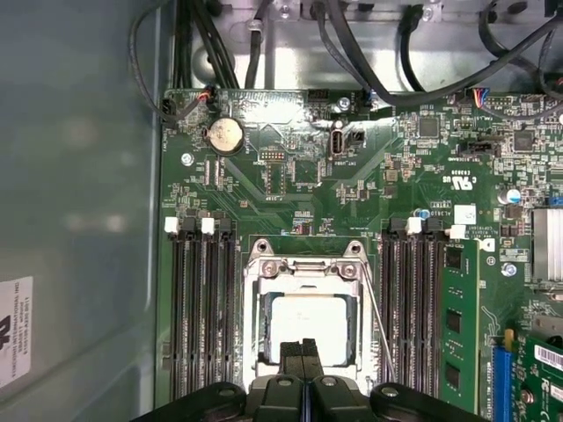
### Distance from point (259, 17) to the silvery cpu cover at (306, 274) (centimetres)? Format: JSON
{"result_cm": 16.7}

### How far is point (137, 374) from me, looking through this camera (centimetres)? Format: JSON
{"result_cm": 19.2}

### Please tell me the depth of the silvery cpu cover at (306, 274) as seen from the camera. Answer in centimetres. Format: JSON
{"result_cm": 20.2}

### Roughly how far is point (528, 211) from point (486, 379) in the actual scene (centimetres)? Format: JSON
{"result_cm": 10.4}

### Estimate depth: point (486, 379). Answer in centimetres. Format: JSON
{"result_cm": 20.5}

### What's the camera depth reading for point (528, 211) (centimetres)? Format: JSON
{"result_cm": 20.9}

